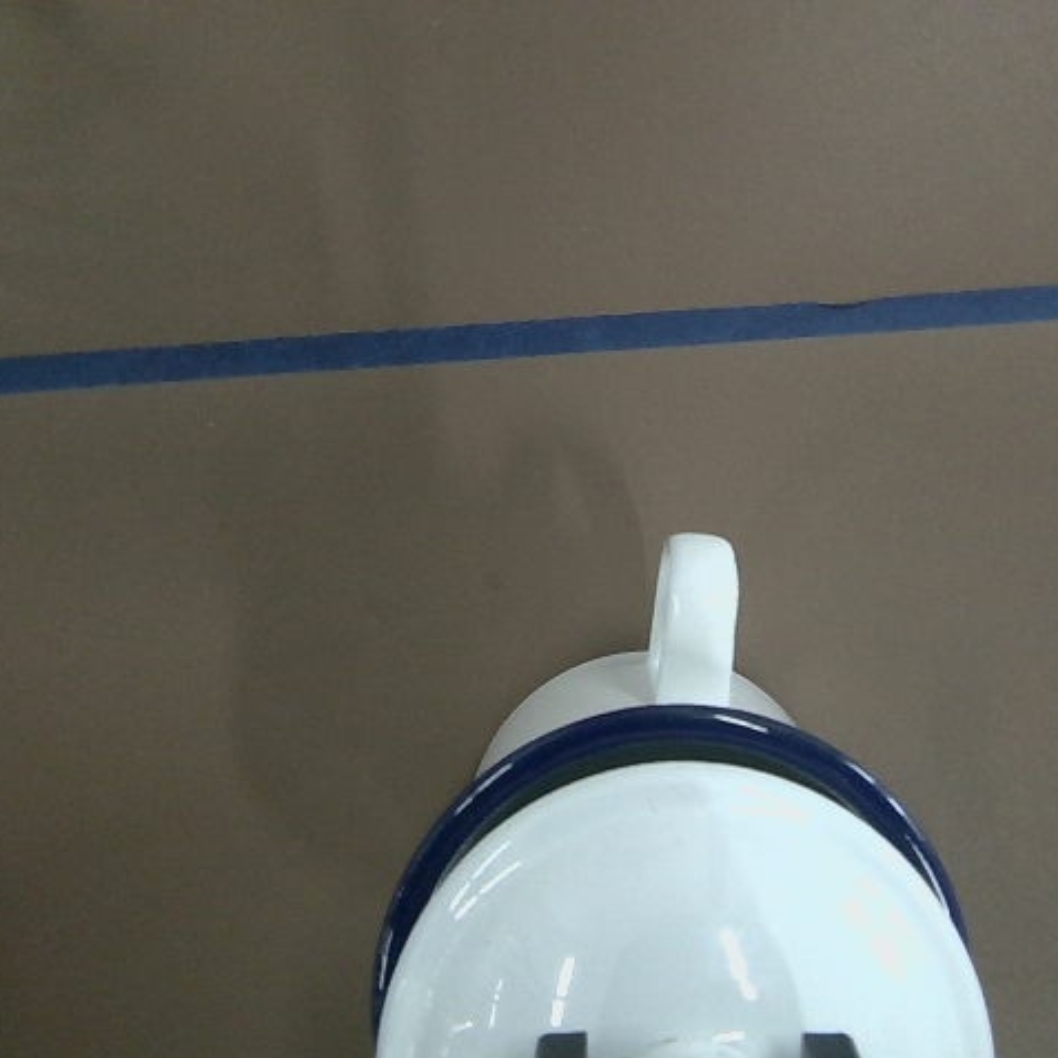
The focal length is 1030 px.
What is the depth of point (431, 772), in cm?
28.4
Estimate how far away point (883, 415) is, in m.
0.282
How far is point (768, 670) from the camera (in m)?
0.284
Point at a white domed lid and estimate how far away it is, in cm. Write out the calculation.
Position in the image: (675, 910)
Opposite edges: (422, 912), (945, 912)
Size in pixels = 945 − 422 = 523 px
Actual size ≈ 8.2 cm
Distance from the camera = focal length × actual size ÷ size in pixels = 1030 × 8.2 ÷ 523 = 16.1 cm
